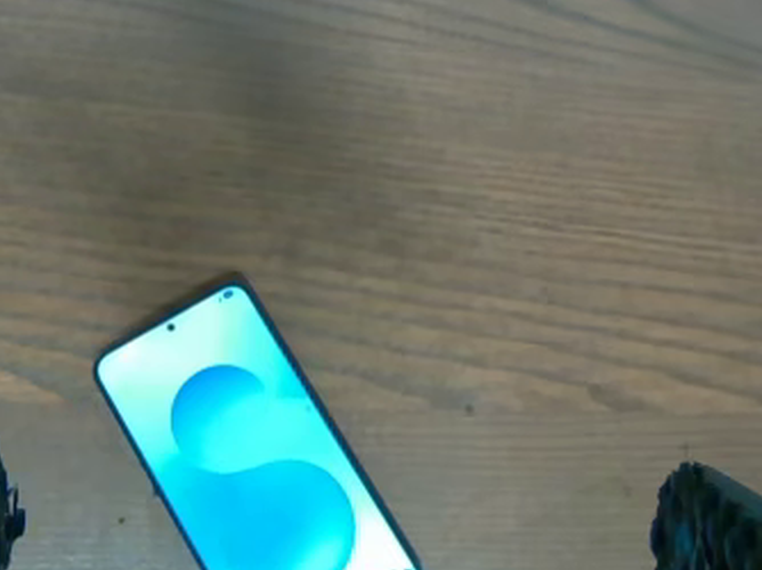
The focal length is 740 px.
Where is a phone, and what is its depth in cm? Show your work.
Location: (274, 505)
Opposite edges: (179, 530), (339, 434)
Span in the image = √((339 − 179)² + (530 − 434)²) = 187 px
Physical span ≈ 7.6 cm
Depth = focal length × physical span ÷ span in the image = 740 × 7.6 ÷ 187 = 30.1 cm
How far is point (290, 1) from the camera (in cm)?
39.6
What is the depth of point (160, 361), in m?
0.317
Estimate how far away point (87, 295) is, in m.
0.329
